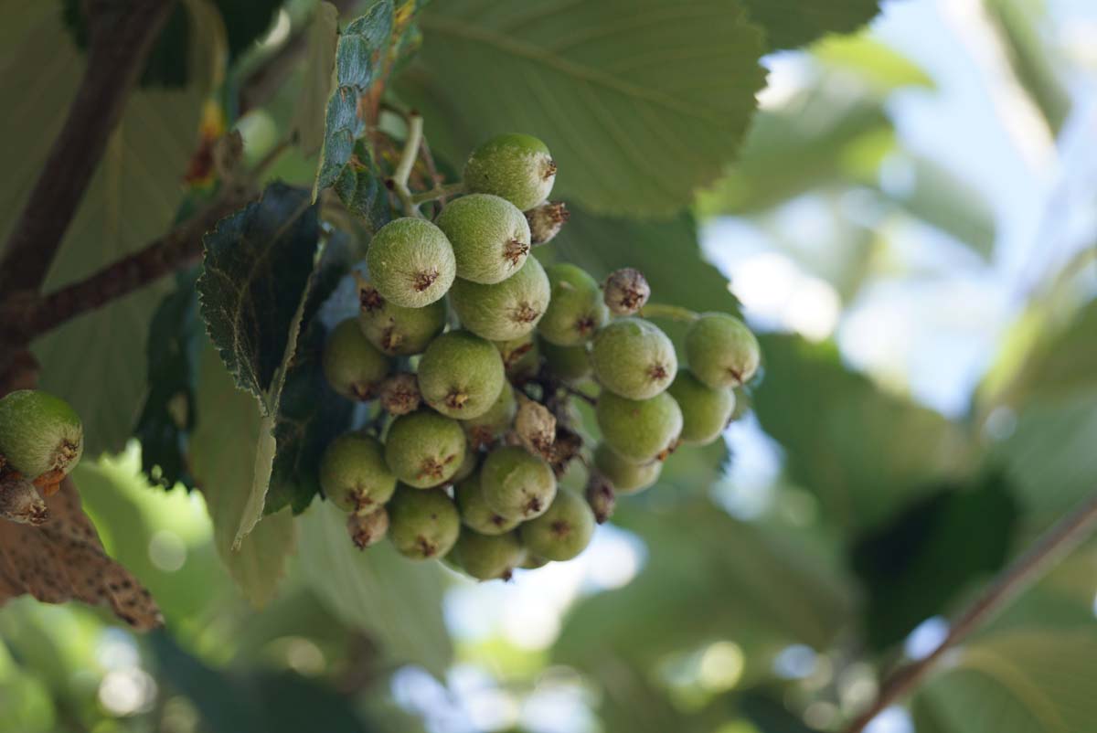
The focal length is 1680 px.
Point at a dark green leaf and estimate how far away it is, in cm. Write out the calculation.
Location: (259, 284)
Endpoints: (243, 387), (276, 184)
Size in the image = √((276 − 243)² + (387 − 184)²) = 206 px
Real size ≈ 2.6 cm
Depth = focal length × real size / size in the image = 1680 × 2.6 / 206 = 21.2 cm
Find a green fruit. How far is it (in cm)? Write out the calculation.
Location: (503, 302)
Endpoints: (457, 316), (548, 290)
Size in the image = √((548 − 457)² + (316 − 290)²) = 95 px
Real size ≈ 1.1 cm
Depth = focal length × real size / size in the image = 1680 × 1.1 / 95 = 19.5 cm
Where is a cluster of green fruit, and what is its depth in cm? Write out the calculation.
Location: (510, 378)
Endpoints: (362, 547), (619, 270)
Size in the image = √((619 − 362)² + (547 − 270)²) = 378 px
Real size ≈ 4.8 cm
Depth = focal length × real size / size in the image = 1680 × 4.8 / 378 = 21.3 cm
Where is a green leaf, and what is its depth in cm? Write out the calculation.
Location: (232, 477)
Endpoints: (208, 348), (263, 602)
Size in the image = √((263 − 208)² + (602 − 348)²) = 260 px
Real size ≈ 3.7 cm
Depth = focal length × real size / size in the image = 1680 × 3.7 / 260 = 23.9 cm
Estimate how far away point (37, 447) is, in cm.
19.5
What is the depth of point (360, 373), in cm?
21.0
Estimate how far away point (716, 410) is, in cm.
22.4
